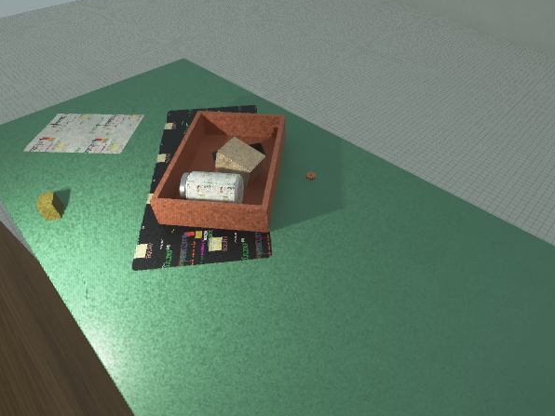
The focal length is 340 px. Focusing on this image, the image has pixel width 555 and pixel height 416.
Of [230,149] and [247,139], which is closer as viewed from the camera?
[230,149]

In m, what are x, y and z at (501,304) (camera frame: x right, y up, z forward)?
(0.428, -0.185, 0.638)

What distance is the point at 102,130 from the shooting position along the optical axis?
108.1 centimetres

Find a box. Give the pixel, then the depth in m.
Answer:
(239, 160), 0.840 m

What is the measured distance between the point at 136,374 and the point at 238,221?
1.142ft

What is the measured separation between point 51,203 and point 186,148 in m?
0.337

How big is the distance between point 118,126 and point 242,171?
524 mm

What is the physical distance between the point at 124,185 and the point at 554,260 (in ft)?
3.355

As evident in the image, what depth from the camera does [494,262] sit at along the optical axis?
2.307 ft

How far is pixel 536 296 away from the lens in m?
0.648

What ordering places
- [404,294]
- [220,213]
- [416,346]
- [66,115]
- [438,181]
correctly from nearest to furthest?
[416,346]
[404,294]
[220,213]
[66,115]
[438,181]

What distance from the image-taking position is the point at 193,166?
0.944 metres

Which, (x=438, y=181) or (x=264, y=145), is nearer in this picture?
(x=264, y=145)

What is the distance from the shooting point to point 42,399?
49.7cm

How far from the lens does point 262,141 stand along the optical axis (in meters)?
1.015

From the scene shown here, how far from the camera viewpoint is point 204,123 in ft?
3.353

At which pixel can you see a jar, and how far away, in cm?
(211, 187), 77.5 cm

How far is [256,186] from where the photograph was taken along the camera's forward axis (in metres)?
0.880

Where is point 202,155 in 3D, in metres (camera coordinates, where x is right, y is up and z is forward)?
(-0.215, 0.150, 0.975)

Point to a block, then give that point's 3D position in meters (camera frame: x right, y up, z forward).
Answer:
[50, 206], at (-0.525, 0.005, 0.792)
